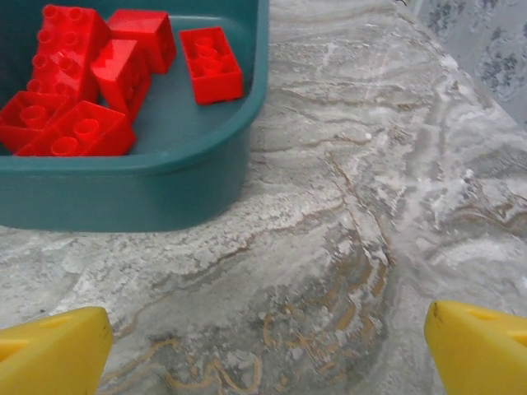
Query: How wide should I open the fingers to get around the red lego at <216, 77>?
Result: Approximately 3.2cm
